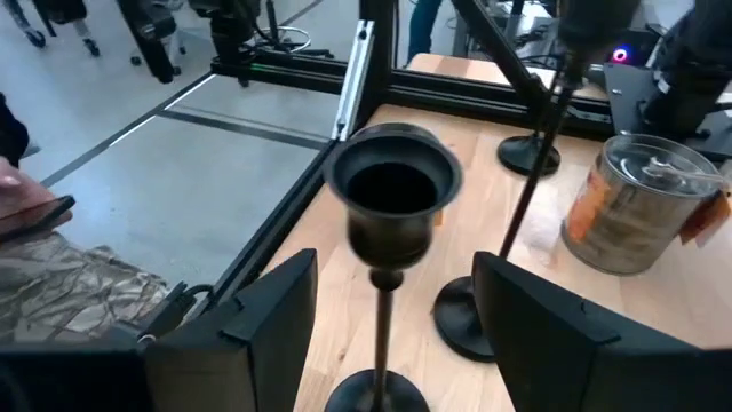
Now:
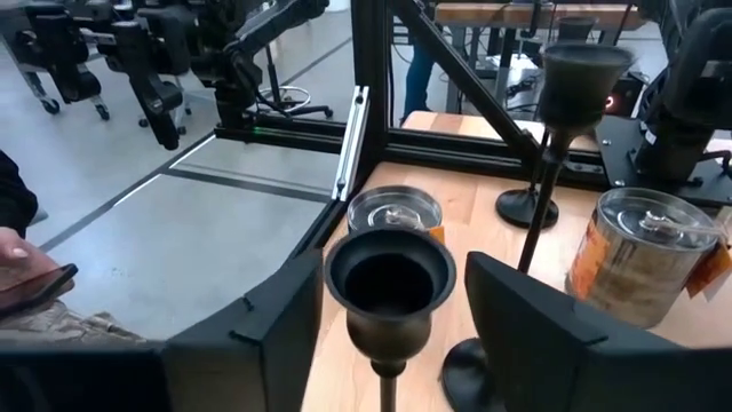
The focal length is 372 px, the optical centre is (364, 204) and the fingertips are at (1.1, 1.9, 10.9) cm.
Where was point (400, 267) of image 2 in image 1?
[404, 176]
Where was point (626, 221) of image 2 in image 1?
[629, 167]
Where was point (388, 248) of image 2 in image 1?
[392, 158]
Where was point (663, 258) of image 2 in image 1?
[662, 204]
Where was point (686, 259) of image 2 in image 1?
[685, 205]
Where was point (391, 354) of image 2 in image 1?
[390, 261]
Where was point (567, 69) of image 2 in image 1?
out of view
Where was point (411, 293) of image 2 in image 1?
[414, 203]
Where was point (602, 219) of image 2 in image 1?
[605, 163]
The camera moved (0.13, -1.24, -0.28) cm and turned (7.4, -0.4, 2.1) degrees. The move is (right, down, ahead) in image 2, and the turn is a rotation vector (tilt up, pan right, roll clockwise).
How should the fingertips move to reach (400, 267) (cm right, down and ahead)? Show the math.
In image 1: (404, 176)
Lens distortion: small
With the camera's turn undone = (404, 176) rotated by (-7.4, 0.4, -2.1) degrees = (406, 223)
Shift in y = 223 - 267 = -44 px
Pixels from centre = 223 - 204 = 19 px
Depth = (focal length * move down - pixels from centre * move ahead) / shift = (372 * (-1.24) - 19 * (-0.28)) / (-44) = (-461.28 - (-5.32)) / (-44) = -455.96 / (-44) = 10.4 cm
Right of the camera = (x - centre x) * depth / focal length = (400 - 364) * 10.4 / 372 = 1.0 cm
Down from the camera = (y - centre y) * depth / focal length = (267 - 204) * 10.4 / 372 = 1.8 cm
Offset = (right, down, depth) - fingertips = (1.0, 1.8, 10.4) - (1.1, 1.9, 10.9) = (-0.1, -0.1, -0.5) cm
Is that point where the fingertips would close? yes
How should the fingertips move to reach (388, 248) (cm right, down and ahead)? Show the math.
In image 1: (392, 158)
Lens distortion: small
With the camera's turn undone = (392, 158) rotated by (-7.4, 0.4, -2.1) degrees = (394, 205)
Shift in y = 205 - 248 = -43 px
Pixels from centre = 205 - 204 = 1 px
Depth = (focal length * move down - pixels from centre * move ahead) / shift = (372 * (-1.24) - 1 * (-0.28)) / (-43) = (-461.28 - (-0.28)) / (-43) = -461 / (-43) = 10.7 cm
Right of the camera = (x - centre x) * depth / focal length = (388 - 364) * 10.7 / 372 = 0.7 cm
Down from the camera = (y - centre y) * depth / focal length = (248 - 204) * 10.7 / 372 = 1.3 cm
Offset = (right, down, depth) - fingertips = (0.7, 1.3, 10.7) - (1.1, 1.9, 10.9) = (-0.4, -0.6, -0.2) cm
Is that point where the fingertips would close? yes
